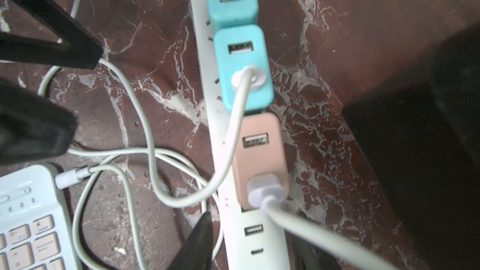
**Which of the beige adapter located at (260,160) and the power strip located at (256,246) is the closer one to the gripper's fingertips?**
the beige adapter

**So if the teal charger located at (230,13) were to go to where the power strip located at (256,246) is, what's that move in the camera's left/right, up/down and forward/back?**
right: 0.5 inches; down: 5.1 inches; forward: 1.3 inches

